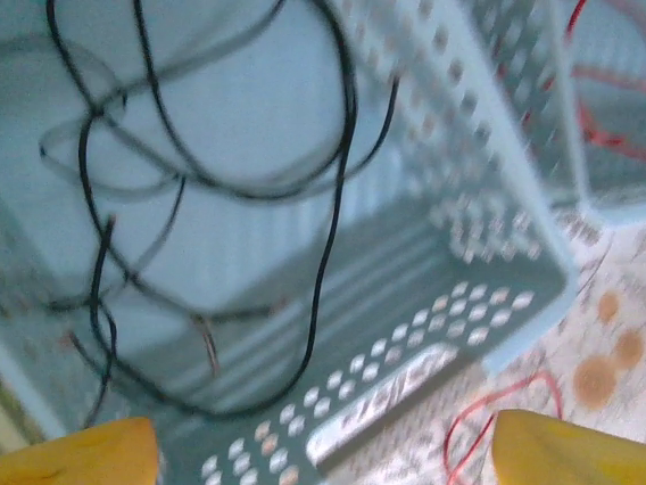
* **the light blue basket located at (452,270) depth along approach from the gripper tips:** 0.171 meters
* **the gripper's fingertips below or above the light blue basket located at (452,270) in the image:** below
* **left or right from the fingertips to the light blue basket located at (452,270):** right
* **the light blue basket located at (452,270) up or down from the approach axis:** down
